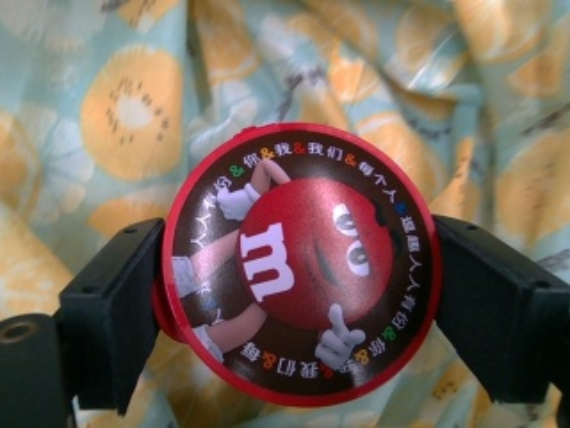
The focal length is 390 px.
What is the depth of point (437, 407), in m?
0.16
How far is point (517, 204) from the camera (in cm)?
14.6
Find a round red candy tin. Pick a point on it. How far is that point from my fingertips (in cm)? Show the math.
Where the fingertips would meet: at (293, 236), depth: about 11.2 cm
Round red candy tin: at (301, 248), depth: about 8.7 cm
Ahead = object depth - fingertip depth = 8.7 - 11.2 = -2.5 cm
Right of the fingertips: about 0.0 cm
Down from the fingertips: about 0.1 cm
Distance = sqrt(ahead^2 + right^2 + down^2) = sqrt((-2.5)^2 + 0.0^2 + 0.1^2) = 2.5 cm
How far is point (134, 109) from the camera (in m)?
0.14
